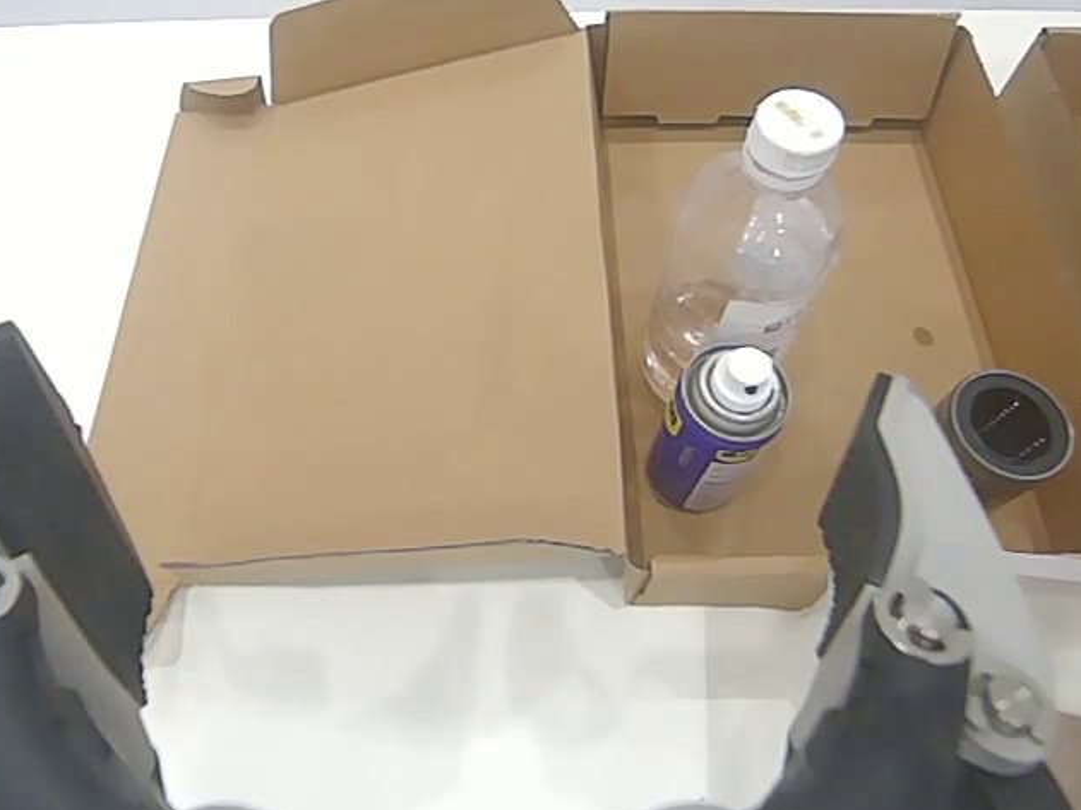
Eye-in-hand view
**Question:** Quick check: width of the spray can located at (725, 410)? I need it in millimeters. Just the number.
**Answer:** 39

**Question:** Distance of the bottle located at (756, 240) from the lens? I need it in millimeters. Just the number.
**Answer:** 303

